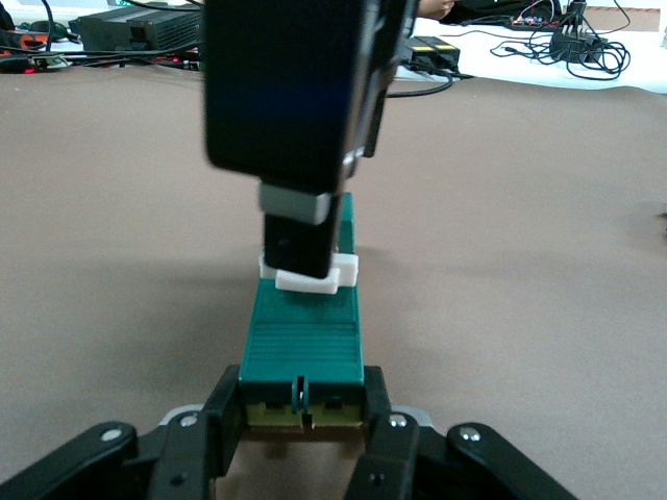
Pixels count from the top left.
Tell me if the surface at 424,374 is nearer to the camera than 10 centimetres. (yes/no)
No
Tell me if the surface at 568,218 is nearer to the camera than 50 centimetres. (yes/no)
Yes
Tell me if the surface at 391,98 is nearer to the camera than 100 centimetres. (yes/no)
Yes
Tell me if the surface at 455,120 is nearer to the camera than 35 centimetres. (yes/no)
No
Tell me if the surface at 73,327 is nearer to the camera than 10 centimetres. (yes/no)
No
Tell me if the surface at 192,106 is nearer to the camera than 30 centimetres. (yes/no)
No
